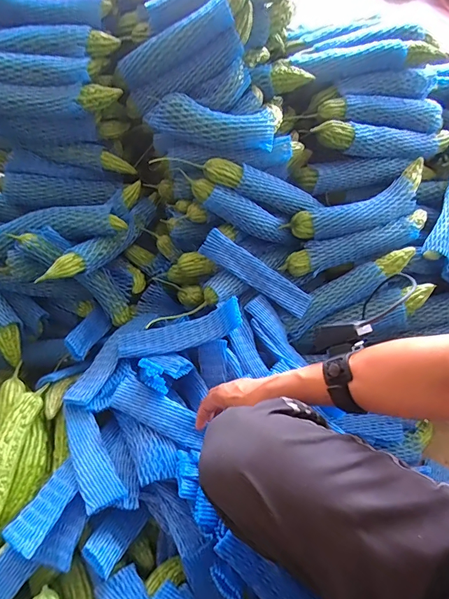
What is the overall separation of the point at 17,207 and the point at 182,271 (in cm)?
36.8

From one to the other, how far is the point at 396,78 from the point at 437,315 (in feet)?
1.582

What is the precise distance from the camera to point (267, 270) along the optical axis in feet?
2.514

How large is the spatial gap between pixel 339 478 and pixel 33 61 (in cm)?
82.6

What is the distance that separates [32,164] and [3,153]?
2.42 inches

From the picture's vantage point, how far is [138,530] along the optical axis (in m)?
0.625

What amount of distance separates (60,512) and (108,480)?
73mm

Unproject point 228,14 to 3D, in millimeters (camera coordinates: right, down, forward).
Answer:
(7, -490, 677)

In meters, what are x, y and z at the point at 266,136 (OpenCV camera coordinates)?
(0.074, -0.289, 0.701)

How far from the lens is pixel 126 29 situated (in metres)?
0.772

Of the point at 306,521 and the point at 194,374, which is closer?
the point at 306,521

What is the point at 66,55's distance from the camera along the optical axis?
71.8cm

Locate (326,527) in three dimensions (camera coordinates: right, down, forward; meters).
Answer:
(0.097, 0.215, 0.372)

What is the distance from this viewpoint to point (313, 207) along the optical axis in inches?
31.51

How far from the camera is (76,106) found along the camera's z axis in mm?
720

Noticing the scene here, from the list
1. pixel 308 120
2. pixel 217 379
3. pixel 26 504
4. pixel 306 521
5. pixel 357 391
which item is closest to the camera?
pixel 306 521

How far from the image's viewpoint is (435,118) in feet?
2.675

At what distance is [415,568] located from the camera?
1.170 feet

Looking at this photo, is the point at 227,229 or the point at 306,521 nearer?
the point at 306,521

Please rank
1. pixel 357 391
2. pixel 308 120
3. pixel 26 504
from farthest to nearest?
pixel 308 120, pixel 26 504, pixel 357 391

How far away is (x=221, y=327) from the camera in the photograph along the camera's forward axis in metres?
0.718

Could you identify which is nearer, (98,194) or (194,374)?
(194,374)

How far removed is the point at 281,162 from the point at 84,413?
22.58 inches
